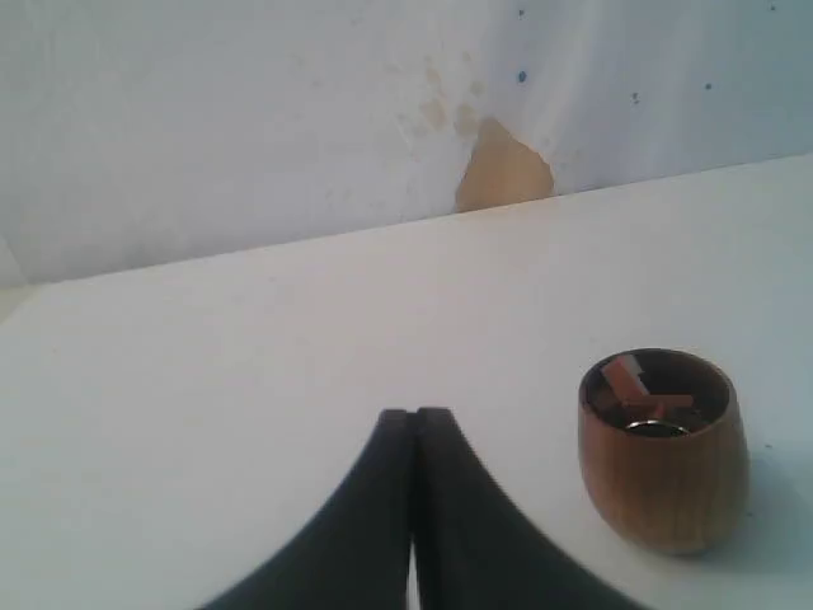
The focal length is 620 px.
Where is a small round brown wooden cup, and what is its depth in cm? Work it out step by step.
Pixel: (662, 445)
Opposite edges: (663, 350), (663, 550)
Size in the image = 550 − 350 = 200 px
True size ≈ 8.9 cm
Distance = focal length × true size ÷ size in the image = 620 × 8.9 ÷ 200 = 27.6 cm
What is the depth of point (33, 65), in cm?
71.2
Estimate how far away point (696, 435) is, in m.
0.258
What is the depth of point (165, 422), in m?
0.486
